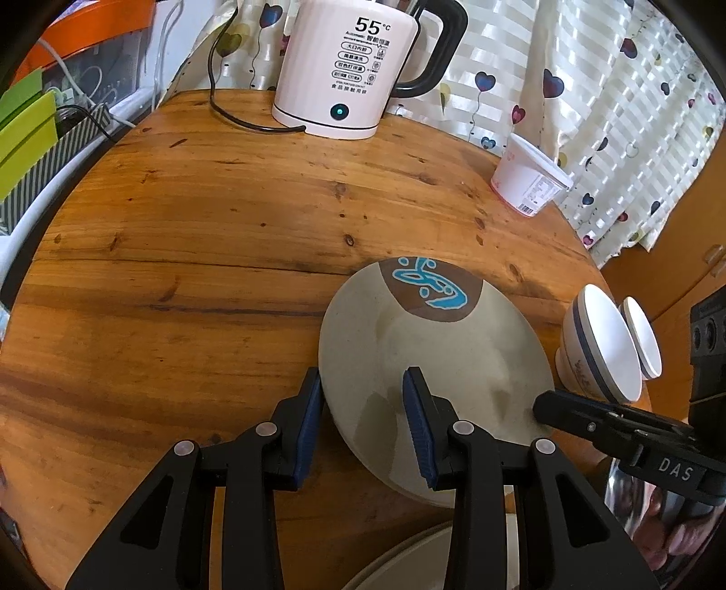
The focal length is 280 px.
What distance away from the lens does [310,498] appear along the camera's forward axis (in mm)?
106

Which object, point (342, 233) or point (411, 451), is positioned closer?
point (411, 451)

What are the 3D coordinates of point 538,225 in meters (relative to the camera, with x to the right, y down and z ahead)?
(0.271, -0.120, 0.350)

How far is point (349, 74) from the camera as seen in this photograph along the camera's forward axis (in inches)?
8.58

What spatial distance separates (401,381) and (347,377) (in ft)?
0.101

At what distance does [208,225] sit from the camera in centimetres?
16.7

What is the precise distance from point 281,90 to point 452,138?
1.089 feet

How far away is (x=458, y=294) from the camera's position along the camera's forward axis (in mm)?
174

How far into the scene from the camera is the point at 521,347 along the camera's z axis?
16.2 centimetres

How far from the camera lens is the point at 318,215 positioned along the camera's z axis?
20.3 centimetres

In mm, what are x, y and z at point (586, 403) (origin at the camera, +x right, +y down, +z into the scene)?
(122, 53, 107)

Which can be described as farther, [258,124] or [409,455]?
[258,124]

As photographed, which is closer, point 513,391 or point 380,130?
point 513,391

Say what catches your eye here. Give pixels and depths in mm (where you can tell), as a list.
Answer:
- heart-print curtain (613, 114)
- white kettle (345, 68): 212 mm
- patterned plate (431, 363): 144 mm
- round wooden bench (182, 272): 143 mm
- white lidded tub (527, 177): 296 mm

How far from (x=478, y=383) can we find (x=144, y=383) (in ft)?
0.591

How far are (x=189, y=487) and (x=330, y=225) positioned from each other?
0.185 meters

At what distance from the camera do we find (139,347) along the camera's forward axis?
11.3cm

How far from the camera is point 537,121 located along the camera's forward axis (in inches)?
16.32
